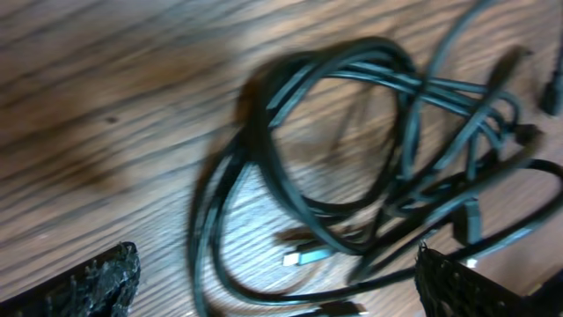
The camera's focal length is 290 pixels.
Comparing pixel (x=489, y=63) with pixel (x=83, y=234), the object at greater depth is pixel (x=489, y=63).
The real-world distance between pixel (x=297, y=73) and pixel (x=144, y=117) is approximately 5.8 cm.
The photo places pixel (x=150, y=236) at a depth of 12.2 cm.
The distance from the camera to pixel (x=144, y=117) comes out to 10.4 cm.
Pixel (x=297, y=73) is at a depth of 10.7 cm.
The 3D distance between pixel (x=256, y=114) and pixel (x=539, y=55) comes to 18.7 cm.
The camera is separated from pixel (x=539, y=55) by 17.3 cm.
